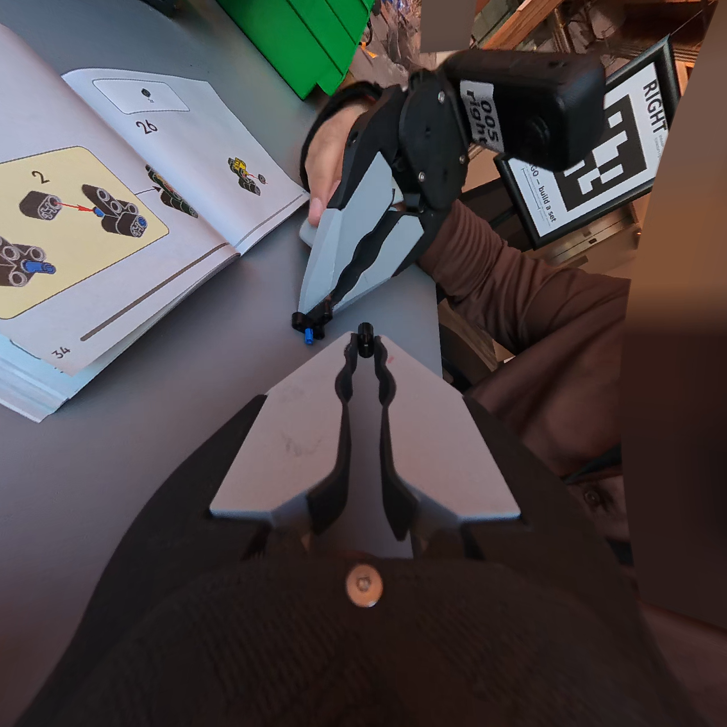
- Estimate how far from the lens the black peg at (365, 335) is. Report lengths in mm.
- It's about 141 mm away.
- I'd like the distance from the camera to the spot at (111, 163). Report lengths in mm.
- 120 mm from the camera.
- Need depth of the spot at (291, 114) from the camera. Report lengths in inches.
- The spot at (291, 114) sits about 12.6 in away.
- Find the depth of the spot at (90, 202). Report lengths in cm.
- Roughly 11.1 cm from the viewpoint.
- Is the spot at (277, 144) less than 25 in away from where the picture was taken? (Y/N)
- Y
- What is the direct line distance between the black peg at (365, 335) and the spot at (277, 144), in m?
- Estimated: 0.230 m.
